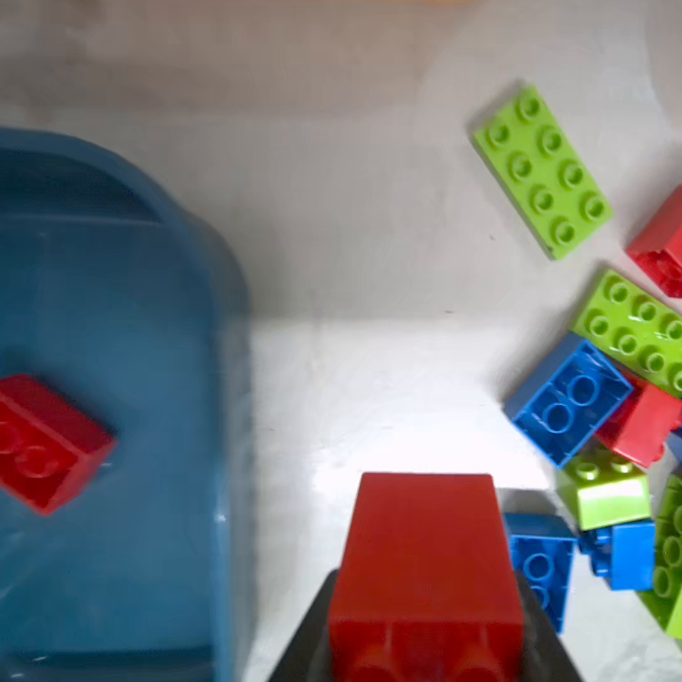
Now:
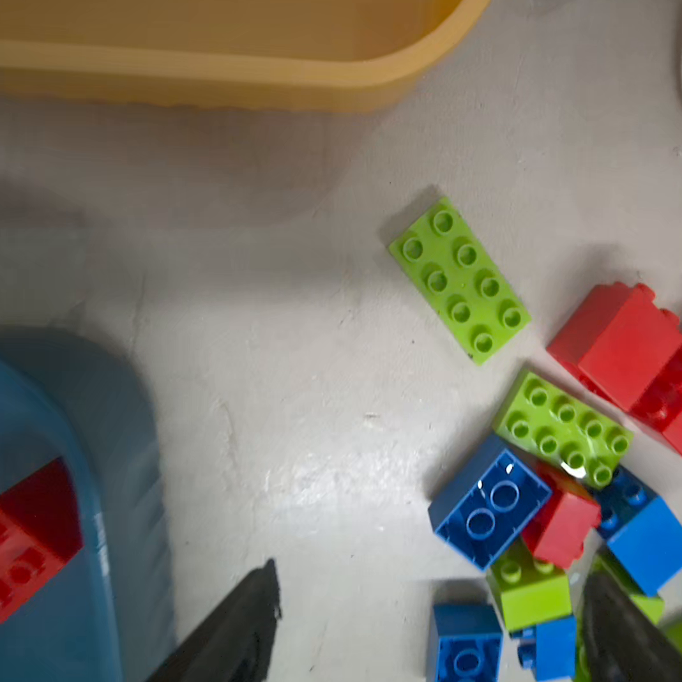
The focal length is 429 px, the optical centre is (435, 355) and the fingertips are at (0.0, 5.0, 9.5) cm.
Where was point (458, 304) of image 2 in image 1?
[541, 192]
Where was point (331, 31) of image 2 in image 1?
out of view
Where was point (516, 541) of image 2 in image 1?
[593, 440]
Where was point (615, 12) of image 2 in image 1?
out of view
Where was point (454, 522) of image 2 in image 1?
[531, 414]
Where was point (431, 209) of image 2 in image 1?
[517, 97]
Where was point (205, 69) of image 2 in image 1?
out of view
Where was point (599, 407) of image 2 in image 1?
[680, 312]
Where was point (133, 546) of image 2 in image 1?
[231, 403]
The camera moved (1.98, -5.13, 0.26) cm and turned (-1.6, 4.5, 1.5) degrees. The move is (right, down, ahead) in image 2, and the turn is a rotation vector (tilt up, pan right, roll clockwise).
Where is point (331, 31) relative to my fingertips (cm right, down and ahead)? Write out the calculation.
Match in image 1: out of view, so can't triangulate
Depth ≈ 16.8 cm
Right of the camera ≈ -4.1 cm
Down from the camera ≈ -11.9 cm
From the fingertips = (right, down, depth) - fingertips = (-4.1, -11.9, 16.8) - (0.0, 5.0, 9.5) = (-4.1, -16.9, 7.3) cm
Between the fingers? no
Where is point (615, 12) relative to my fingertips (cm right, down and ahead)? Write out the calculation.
Match in image 1: out of view, so can't triangulate
Depth ≈ 18.3 cm
Right of the camera ≈ 7.7 cm
Down from the camera ≈ -13.7 cm
From the fingertips = (right, down, depth) - fingertips = (7.7, -13.7, 18.3) - (0.0, 5.0, 9.5) = (7.7, -18.7, 8.8) cm
Between the fingers? no
